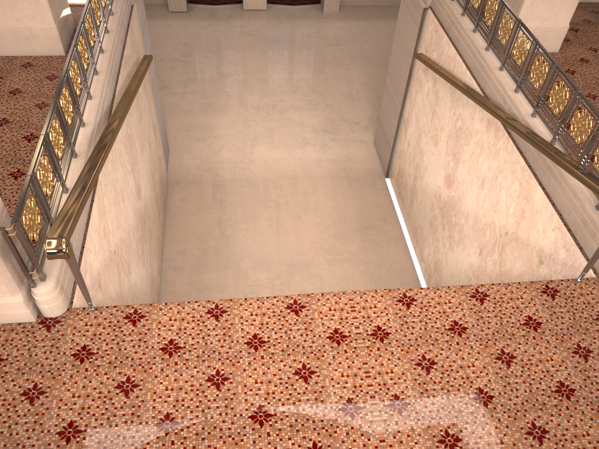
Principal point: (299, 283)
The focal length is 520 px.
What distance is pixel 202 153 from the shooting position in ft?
31.5

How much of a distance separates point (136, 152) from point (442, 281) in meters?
4.38

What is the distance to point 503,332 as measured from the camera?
3.68m

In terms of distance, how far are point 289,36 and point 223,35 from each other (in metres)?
1.62

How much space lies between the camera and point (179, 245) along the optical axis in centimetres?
810

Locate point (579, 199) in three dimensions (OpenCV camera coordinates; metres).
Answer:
(2.33, -0.70, 4.29)

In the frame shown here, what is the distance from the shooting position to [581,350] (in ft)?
11.9

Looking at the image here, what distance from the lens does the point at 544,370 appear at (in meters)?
3.50

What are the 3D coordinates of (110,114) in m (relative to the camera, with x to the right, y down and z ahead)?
(-1.88, -1.68, 5.13)

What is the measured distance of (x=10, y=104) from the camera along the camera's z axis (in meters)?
5.16

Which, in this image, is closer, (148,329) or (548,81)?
(148,329)

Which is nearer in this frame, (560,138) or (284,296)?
(284,296)

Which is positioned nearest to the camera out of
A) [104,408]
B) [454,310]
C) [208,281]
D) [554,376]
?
[104,408]

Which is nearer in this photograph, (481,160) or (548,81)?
(548,81)

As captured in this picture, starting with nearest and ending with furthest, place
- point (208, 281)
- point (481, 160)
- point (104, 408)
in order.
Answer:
point (104, 408), point (481, 160), point (208, 281)

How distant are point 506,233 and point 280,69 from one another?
8064 millimetres

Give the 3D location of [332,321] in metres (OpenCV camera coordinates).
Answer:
(0.24, 0.27, 3.67)

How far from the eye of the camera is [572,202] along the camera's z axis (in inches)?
172

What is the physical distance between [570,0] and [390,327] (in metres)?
4.96

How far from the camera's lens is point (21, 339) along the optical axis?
11.3 feet

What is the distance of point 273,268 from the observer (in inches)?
311

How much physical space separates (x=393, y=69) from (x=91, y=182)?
256 inches

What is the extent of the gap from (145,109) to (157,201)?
1334mm
